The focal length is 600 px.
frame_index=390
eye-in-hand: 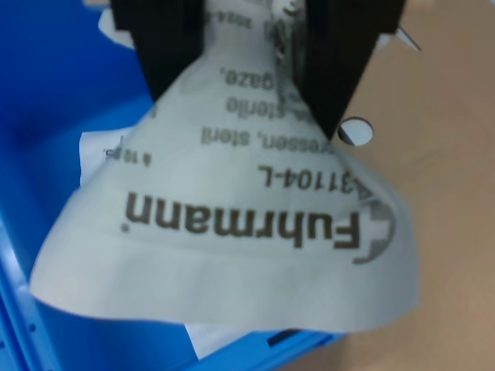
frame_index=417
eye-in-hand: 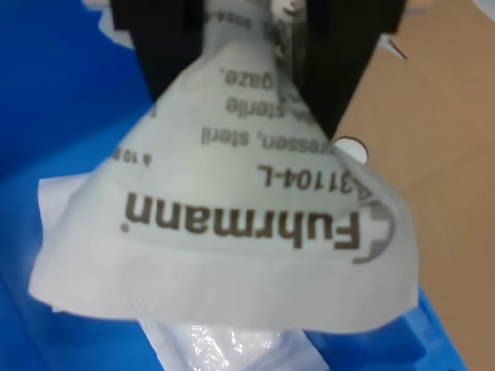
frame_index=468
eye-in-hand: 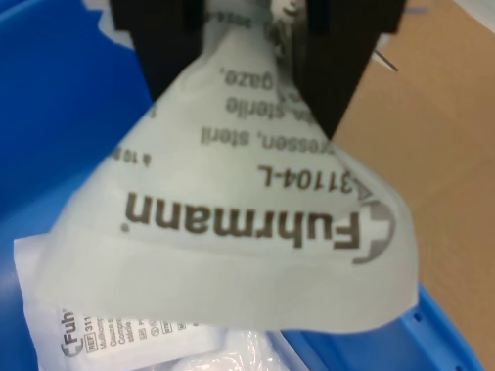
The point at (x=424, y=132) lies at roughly 375 mm from the camera.
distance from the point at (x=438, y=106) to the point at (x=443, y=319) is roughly 222 mm
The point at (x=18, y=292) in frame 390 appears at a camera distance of 252 mm.
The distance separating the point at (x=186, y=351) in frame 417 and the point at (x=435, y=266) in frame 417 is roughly 155 mm.
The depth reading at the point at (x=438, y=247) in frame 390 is 381 mm.
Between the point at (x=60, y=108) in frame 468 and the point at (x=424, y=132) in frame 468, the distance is 221 mm.
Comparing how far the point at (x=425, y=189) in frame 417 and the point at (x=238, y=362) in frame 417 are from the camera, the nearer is the point at (x=238, y=362) in frame 417.
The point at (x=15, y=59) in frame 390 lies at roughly 348 mm from the camera.
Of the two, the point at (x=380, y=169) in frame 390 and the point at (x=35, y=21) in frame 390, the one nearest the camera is the point at (x=35, y=21) in frame 390.
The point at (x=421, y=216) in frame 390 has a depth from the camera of 393 mm.
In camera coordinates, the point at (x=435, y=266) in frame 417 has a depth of 352 mm.
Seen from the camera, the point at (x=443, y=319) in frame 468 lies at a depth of 191 mm.
